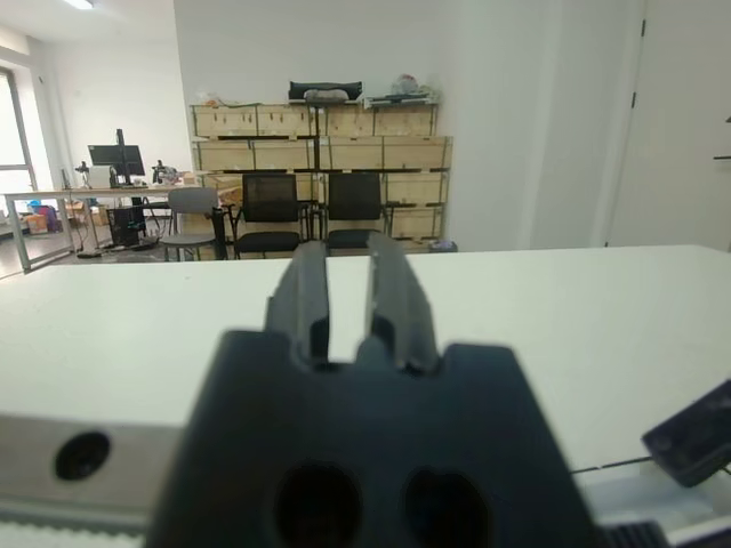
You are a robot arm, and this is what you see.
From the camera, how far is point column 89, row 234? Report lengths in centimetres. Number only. 403
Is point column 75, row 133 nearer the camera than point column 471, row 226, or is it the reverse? point column 471, row 226
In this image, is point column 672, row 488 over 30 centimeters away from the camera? No
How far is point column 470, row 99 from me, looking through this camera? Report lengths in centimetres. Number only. 250
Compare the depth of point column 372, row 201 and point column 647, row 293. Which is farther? point column 372, row 201
